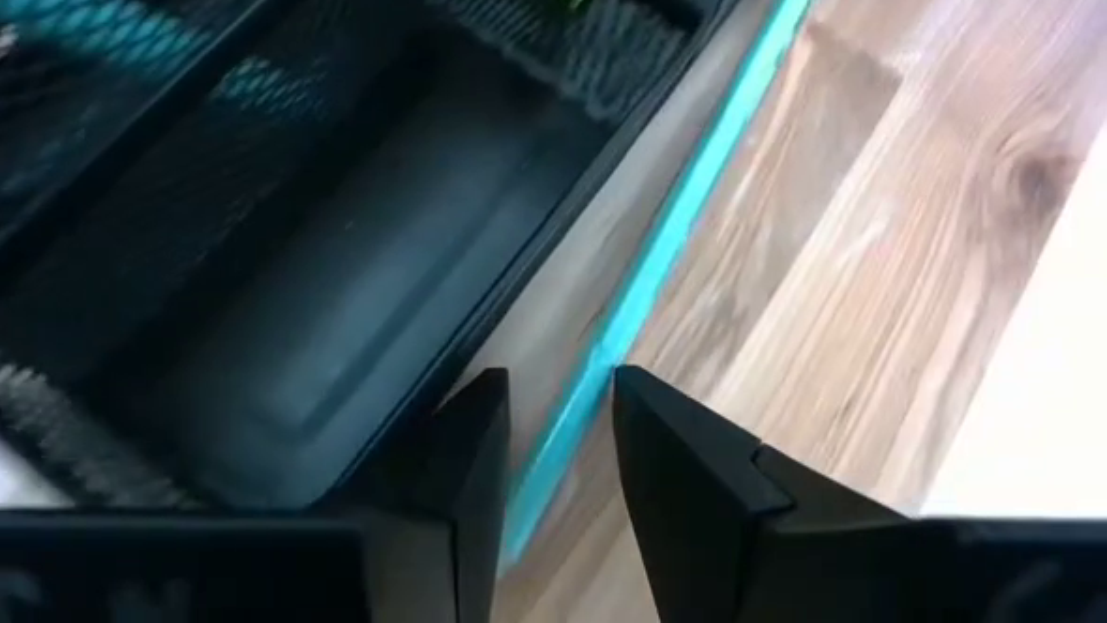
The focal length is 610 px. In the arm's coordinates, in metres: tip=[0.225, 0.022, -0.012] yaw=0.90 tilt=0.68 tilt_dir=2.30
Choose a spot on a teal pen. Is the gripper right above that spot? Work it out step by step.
Teal pen: at (554, 483)
Spot straight below the gripper: (567, 397)
Offset right in the picture ~ -0.002 m
Offset up in the picture ~ -0.015 m
Picture right, in the arm's axes = (cos(yaw), sin(yaw)) = (cos(0.90), sin(0.90)) = (0.622, 0.783)
Picture up, in the arm's axes = (-sin(yaw), cos(yaw)) = (-0.783, 0.622)
Move = offset right * picture right + offset up * picture up = -0.002 * (0.622, 0.783) + (-0.015) * (-0.783, 0.622) = (0.011, -0.011) m
Goal = tip + move = (0.225, 0.022) + (0.011, -0.011) = (0.236, 0.011) m
Length of the move = sqrt(0.011**2 + (-0.011)**2) = 0.016 m
Lined up (within 0.02 m)? 0.016 < 0.02, so yes
